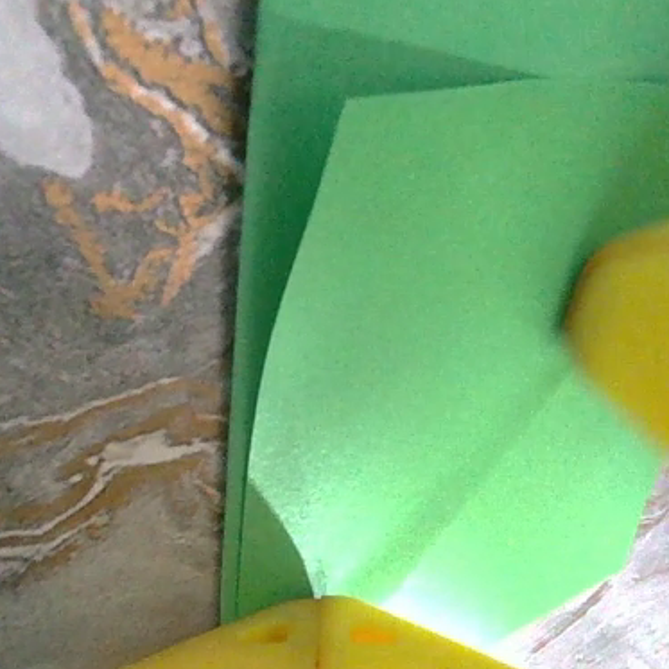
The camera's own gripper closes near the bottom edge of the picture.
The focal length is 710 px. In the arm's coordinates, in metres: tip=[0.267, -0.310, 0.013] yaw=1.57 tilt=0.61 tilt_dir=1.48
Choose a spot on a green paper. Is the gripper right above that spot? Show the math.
Green paper: pixel (361, 18)
Going straight down, the gripper lands at: (307, 634)
Gap right in the picture: about 0.004 m
Gap up in the picture: about 0.073 m
Picture right, in the arm's axes = (cos(yaw), sin(yaw)) = (cos(1.57), sin(1.57)) = (0.001, 1.000)
Picture up, in the arm's axes = (-sin(yaw), cos(yaw)) = (-1.000, 0.001)
Move = gap right * picture right + gap up * picture up = 0.004 * (0.001, 1.000) + 0.073 * (-1.000, 0.001) = (-0.073, 0.004) m
Target = tip + move = (0.267, -0.310) + (-0.073, 0.004) = (0.194, -0.306) m
Length of the move = sqrt((-0.073)^2 + 0.004^2) = 0.073 m
Lined up (within 0.02 m)? 0.073 >= 0.02, so no
